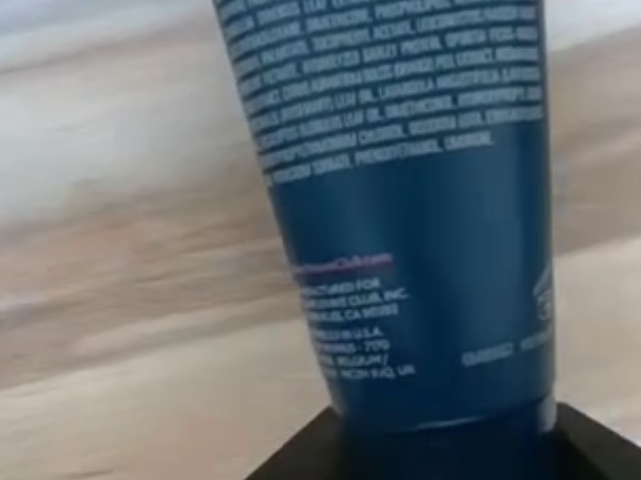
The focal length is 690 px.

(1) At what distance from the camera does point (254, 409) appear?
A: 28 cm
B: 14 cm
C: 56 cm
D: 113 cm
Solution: B
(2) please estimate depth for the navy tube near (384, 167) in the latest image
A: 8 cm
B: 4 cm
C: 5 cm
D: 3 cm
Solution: A
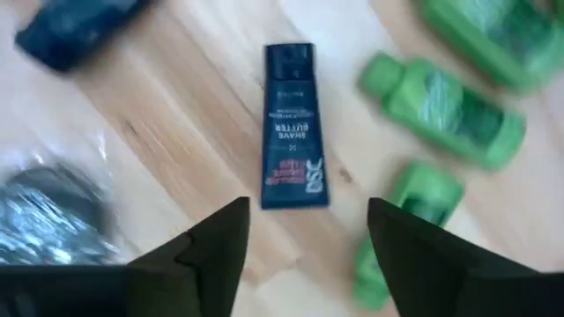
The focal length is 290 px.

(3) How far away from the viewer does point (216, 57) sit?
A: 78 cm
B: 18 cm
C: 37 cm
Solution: B
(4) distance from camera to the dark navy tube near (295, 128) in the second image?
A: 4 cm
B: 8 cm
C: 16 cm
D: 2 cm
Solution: C
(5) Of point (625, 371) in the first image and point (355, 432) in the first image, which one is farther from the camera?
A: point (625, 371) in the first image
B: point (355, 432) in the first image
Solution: A
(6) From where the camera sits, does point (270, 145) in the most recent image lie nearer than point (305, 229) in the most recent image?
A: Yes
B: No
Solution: A
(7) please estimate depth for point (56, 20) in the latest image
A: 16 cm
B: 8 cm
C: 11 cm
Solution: A
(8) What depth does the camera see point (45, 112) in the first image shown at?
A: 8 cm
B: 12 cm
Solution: B
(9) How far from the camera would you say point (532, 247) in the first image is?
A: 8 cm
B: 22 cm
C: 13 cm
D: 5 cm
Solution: A
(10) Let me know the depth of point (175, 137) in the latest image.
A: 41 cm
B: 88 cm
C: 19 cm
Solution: C
